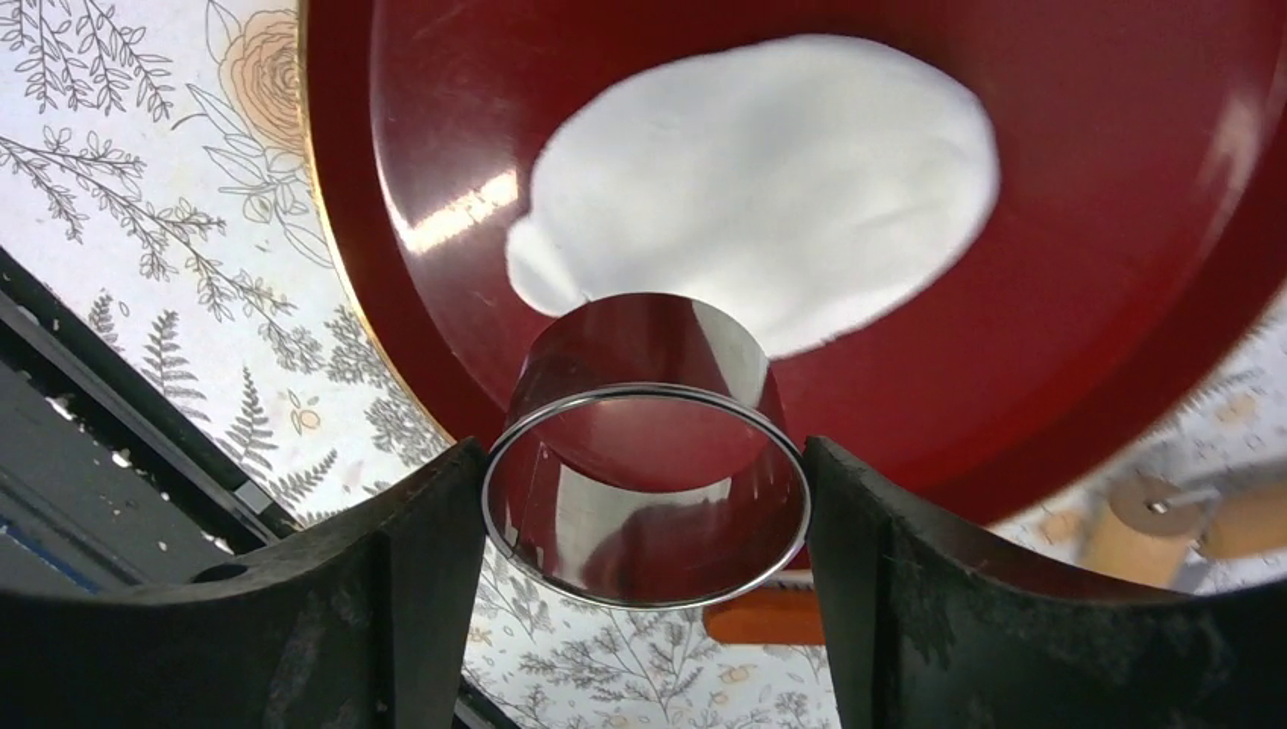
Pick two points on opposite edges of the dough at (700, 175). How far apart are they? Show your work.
Physical span ≈ 13.2 cm
Endpoints: (546, 147), (979, 228)
Span in the image = sqrt((979 - 546)^2 + (228 - 147)^2) = 441 px
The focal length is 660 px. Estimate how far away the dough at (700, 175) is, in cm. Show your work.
Distance = focal length * physical span / span in the image = 660 * 13.2 / 441 = 19.8 cm
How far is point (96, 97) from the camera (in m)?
0.189
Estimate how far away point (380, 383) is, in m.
0.238
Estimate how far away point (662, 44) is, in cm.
18.8
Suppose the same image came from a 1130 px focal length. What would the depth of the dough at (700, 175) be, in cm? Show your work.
Distance = focal length * physical span / span in the image = 1130 * 13.2 / 441 = 33.8 cm
